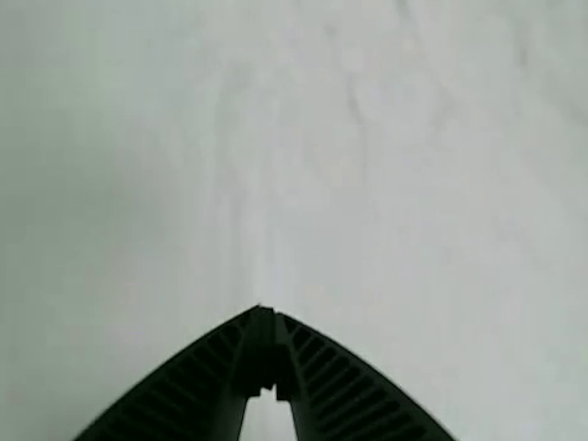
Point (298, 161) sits twenty-two centimetres from the camera.
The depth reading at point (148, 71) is twenty-three centimetres.
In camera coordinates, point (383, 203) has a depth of twenty-two centimetres.
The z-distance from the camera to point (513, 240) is twenty-one centimetres.
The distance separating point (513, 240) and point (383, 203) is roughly five centimetres.
